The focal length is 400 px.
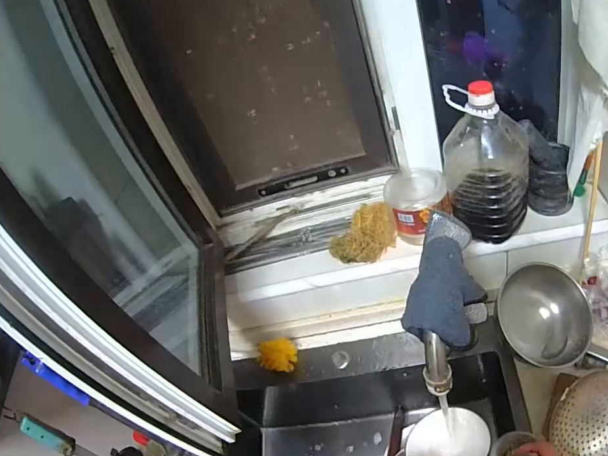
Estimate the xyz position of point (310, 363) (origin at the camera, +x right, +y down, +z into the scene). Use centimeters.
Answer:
(0.5, 26.7, 77.6)

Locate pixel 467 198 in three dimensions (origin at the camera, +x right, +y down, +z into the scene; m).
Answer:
(0.255, -0.050, 0.598)

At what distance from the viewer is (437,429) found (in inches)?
20.95

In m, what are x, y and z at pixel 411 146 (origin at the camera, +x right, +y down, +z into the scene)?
(0.177, -0.142, 0.661)

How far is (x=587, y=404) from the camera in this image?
43.5cm

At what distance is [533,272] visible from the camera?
62.0cm

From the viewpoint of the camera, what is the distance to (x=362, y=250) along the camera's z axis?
0.675 m

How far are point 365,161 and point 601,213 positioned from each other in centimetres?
46.1

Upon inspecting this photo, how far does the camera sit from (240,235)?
2.766ft

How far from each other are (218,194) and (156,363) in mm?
489

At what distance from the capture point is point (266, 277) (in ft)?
2.548

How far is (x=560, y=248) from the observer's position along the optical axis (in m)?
0.700

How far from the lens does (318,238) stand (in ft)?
2.565

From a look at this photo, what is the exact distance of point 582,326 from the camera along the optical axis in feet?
1.774
